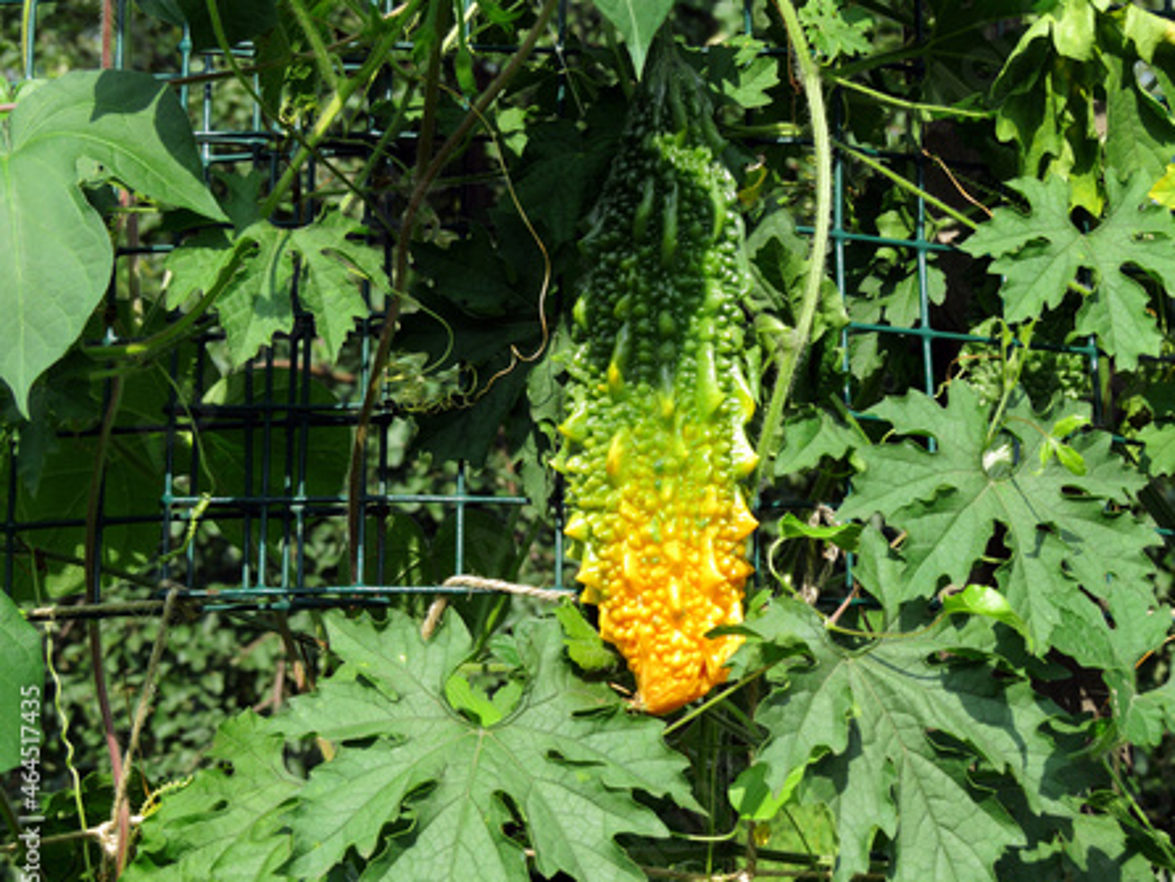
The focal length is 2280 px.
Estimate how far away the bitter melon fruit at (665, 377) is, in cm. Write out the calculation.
Edge pixels: (657, 42), (657, 712)
True size ~ 19.7 cm
Size in pixels = 712 - 42 = 670 px
Distance = focal length * true size / size in pixels = 2280 * 19.7 / 670 = 67.0 cm
